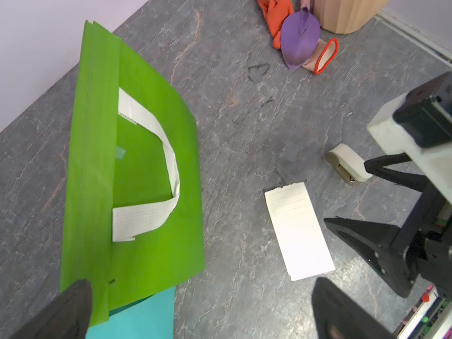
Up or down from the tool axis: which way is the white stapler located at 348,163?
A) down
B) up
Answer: A)
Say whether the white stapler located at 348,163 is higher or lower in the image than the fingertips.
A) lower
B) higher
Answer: B)
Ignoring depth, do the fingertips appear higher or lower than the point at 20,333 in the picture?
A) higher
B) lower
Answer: A)
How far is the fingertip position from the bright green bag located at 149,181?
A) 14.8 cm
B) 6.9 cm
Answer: A)
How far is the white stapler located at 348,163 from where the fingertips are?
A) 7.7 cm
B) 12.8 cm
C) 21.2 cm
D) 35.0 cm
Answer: D)
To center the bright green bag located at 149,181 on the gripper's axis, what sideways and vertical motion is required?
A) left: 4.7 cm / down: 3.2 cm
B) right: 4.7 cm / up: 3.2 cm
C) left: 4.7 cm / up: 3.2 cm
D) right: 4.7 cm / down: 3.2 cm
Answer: A)
